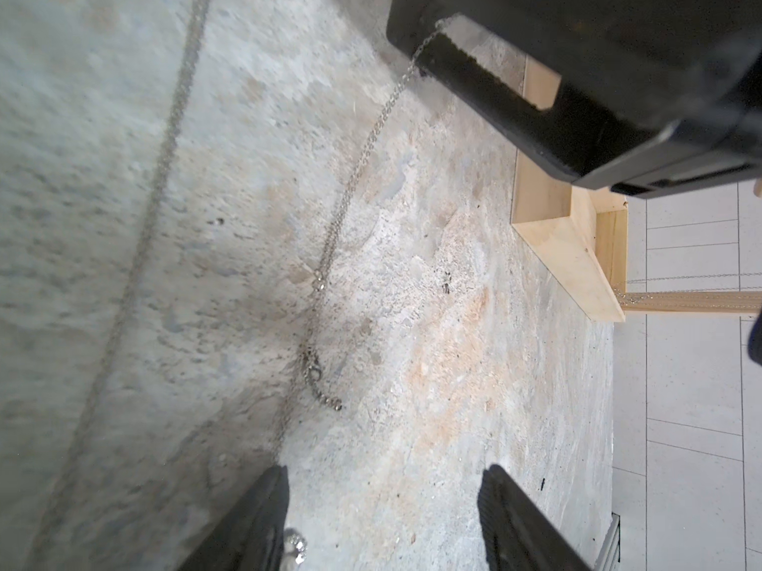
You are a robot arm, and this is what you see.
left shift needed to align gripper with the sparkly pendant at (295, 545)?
yes
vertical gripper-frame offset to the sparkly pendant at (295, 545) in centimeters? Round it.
down 2 cm
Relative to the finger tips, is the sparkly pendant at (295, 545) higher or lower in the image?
lower
